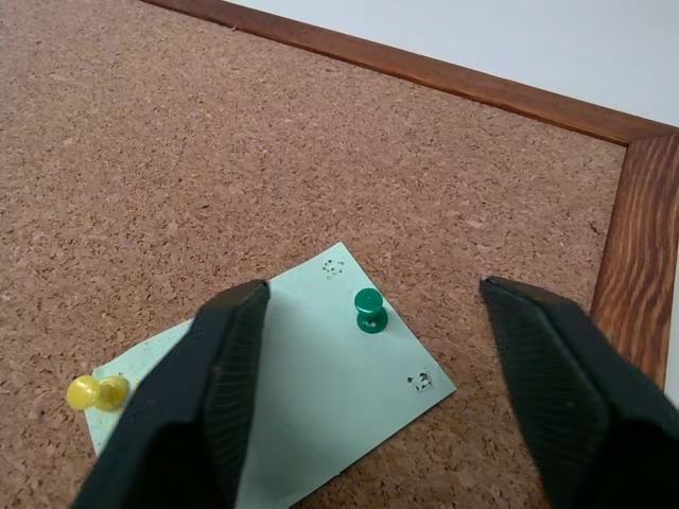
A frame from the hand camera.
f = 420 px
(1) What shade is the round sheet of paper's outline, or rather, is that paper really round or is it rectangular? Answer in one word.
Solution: Rectangular
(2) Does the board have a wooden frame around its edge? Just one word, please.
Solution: Yes
(3) Estimate how far the yellow pushpin at (x=96, y=393) lies from pixel (x=417, y=457) in the physical scene. Write numbers in words.
Solution: Seven centimetres
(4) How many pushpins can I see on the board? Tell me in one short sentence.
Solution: There are two pushpins.
(5) For this image, determine the depth of the pale green note at (x=319, y=393). Write numbers in words.
Solution: Ten centimetres
